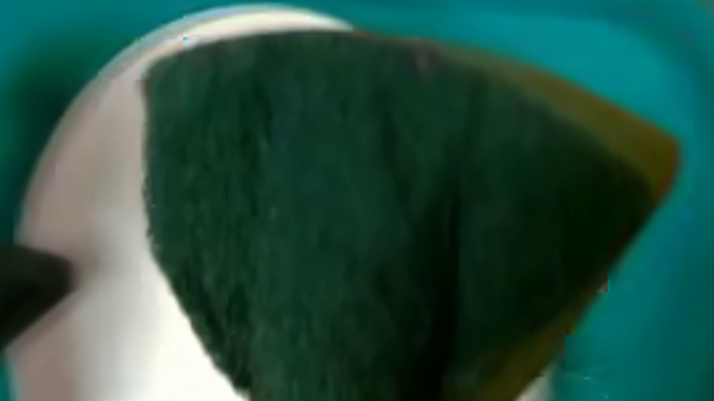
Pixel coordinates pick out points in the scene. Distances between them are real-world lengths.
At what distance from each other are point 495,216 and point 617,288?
0.133 meters

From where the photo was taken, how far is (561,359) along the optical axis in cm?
22.8

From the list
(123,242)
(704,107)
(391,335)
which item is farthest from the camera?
(123,242)

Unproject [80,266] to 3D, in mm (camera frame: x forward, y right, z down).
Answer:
(309, -99, 24)

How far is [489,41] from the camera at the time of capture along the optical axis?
0.242 metres

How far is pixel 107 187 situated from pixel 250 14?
0.082m

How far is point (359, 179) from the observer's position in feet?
0.333

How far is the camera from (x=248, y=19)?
0.279 metres

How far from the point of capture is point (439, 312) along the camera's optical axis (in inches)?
3.83

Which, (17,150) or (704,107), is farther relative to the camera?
(17,150)

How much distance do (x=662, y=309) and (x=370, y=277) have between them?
0.139m

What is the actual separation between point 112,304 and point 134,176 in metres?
0.045

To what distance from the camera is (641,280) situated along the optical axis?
219mm

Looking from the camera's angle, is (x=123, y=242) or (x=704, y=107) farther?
(x=123, y=242)

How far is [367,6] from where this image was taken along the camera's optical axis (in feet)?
0.854

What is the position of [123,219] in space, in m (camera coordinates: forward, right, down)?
(0.301, -0.082, 0.006)

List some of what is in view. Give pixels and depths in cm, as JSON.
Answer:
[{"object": "sponge", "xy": [380, 253], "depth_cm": 9.9}]

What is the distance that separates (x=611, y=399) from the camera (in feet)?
0.727
